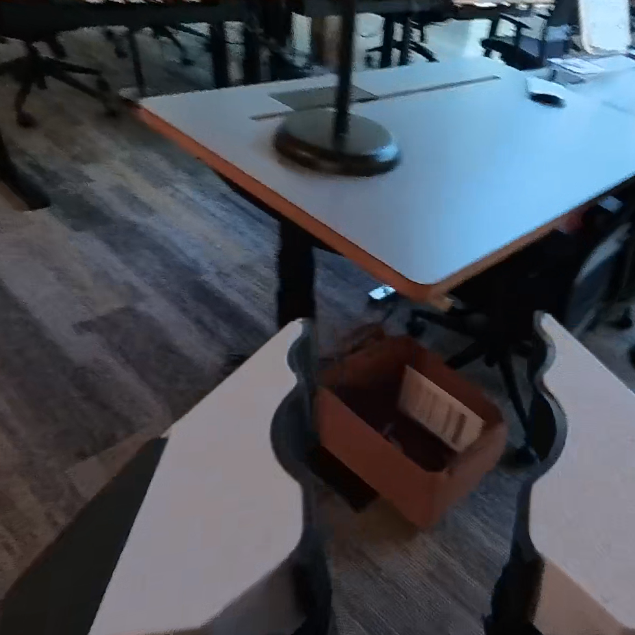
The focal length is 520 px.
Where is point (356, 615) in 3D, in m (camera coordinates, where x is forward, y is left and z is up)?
(1.123, -0.094, -0.670)

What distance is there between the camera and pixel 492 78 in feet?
5.297

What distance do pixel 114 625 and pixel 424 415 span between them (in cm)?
144.0

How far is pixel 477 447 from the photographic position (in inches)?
44.49

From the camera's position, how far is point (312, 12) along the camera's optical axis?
2.664 metres

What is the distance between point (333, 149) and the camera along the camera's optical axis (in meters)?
1.002

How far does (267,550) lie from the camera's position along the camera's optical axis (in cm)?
7.2

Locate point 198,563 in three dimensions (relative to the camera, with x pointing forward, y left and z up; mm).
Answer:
(72, 15, -33)

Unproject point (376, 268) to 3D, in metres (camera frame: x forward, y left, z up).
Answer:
(0.794, -0.098, 0.072)

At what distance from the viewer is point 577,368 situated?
9.8 centimetres

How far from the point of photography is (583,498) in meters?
0.070

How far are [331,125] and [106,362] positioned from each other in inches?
41.01

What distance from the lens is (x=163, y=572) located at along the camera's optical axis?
7.2 cm

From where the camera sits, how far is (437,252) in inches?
31.92
